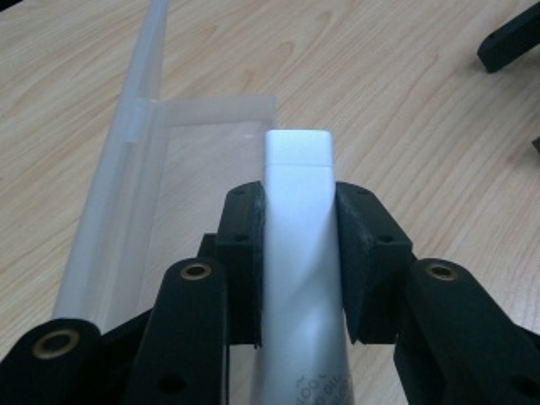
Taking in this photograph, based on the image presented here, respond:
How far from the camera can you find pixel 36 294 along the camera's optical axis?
0.181 metres

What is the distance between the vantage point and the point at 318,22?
28.7 cm

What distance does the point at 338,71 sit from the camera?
0.254m

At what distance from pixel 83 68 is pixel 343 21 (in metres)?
0.205

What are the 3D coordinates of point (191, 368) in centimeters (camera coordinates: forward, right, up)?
(5.1, -1.1, -2.3)

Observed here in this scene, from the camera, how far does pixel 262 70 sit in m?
0.260

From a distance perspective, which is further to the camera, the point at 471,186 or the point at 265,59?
the point at 265,59

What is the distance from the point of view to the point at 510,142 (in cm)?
21.0

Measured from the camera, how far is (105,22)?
1.015 ft

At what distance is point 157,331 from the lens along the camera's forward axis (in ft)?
0.187

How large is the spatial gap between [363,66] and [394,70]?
0.020m

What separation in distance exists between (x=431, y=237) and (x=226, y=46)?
0.201 meters

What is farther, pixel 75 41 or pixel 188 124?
pixel 75 41

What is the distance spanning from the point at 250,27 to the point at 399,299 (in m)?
0.269

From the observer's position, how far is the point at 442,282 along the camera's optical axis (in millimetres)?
68

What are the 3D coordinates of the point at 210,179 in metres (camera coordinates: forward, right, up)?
(0.211, -0.035, 0.013)

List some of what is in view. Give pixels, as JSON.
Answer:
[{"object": "open clear plastic case", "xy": [183, 169]}]

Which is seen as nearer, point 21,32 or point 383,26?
point 383,26
